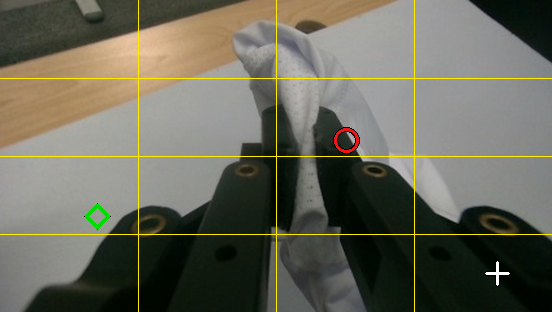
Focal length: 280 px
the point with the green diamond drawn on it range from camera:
18.5 centimetres
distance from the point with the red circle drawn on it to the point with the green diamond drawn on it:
17.6 centimetres
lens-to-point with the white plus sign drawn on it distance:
5.5 centimetres
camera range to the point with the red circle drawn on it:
8.9 centimetres
